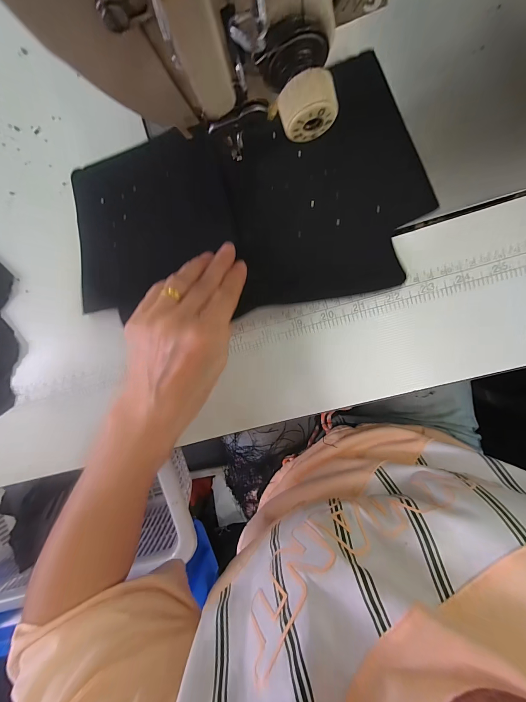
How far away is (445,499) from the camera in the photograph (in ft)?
0.688

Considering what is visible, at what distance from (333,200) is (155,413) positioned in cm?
20.1

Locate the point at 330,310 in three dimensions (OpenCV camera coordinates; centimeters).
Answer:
(5.3, -3.2, 23.3)

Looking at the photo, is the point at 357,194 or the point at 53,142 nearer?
the point at 357,194

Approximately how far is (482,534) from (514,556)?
16mm

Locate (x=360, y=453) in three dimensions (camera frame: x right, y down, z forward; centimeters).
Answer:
(10.5, 11.1, 31.9)

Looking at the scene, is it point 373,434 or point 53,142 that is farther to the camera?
point 373,434

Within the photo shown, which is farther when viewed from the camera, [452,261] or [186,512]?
[186,512]

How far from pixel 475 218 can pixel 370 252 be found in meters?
0.075

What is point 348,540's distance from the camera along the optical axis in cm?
19.6

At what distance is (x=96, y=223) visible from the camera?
248 millimetres

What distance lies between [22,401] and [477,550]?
372mm

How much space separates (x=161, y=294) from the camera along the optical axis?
197 mm

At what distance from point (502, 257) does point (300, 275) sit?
0.145 m

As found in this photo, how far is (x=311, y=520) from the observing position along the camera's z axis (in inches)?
8.40

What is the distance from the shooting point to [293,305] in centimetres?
23.5

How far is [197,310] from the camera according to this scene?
185mm

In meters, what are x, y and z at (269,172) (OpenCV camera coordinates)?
(0.005, -0.137, 0.225)

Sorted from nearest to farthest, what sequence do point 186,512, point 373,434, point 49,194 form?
point 49,194
point 373,434
point 186,512

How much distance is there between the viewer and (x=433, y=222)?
0.714ft

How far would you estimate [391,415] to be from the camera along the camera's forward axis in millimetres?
441

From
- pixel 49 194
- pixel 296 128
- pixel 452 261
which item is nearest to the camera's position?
pixel 296 128

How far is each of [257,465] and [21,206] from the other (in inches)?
14.54
